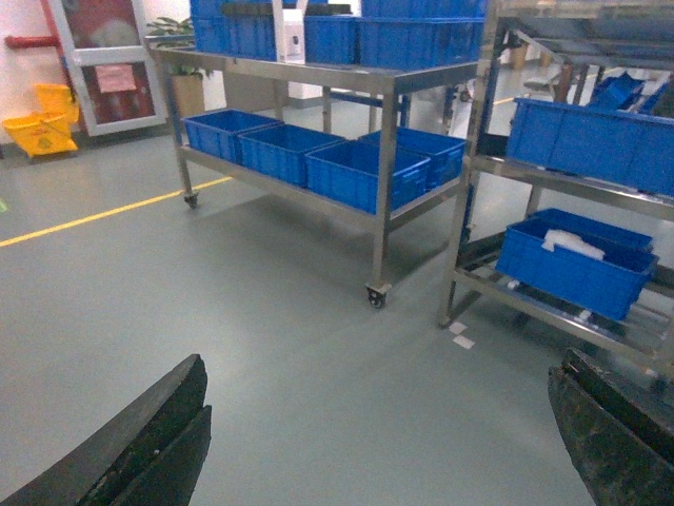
point (177, 485) distance from viewpoint: 0.1 m
point (445, 76) depth: 1.5 m
spatial distance point (181, 375) to point (445, 76): 1.6 m
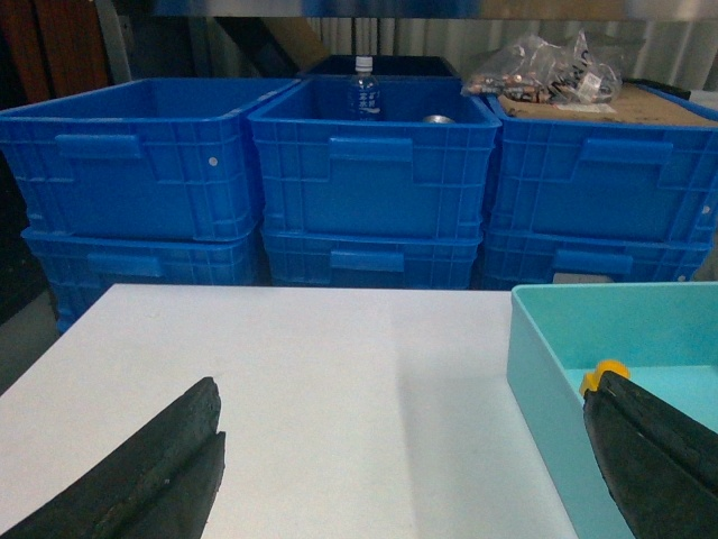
point (304, 361) distance from viewpoint: 0.5 m
point (532, 191) depth: 0.6 m
spatial distance point (532, 191) to point (222, 254): 0.4 m
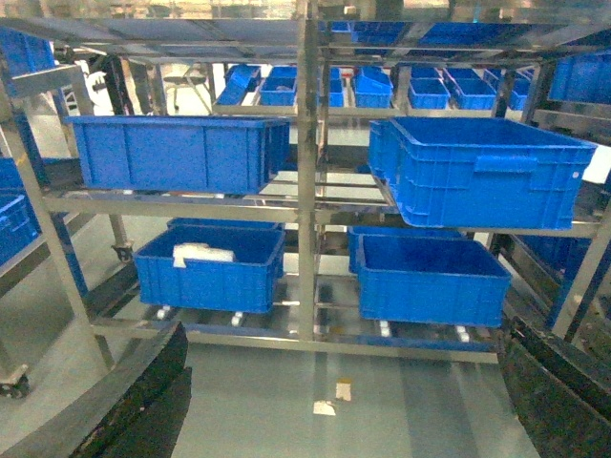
point (154, 341) distance from viewpoint: 0.1 m
point (434, 31) depth: 0.8 m
spatial distance point (443, 368) to point (392, 343): 0.4 m
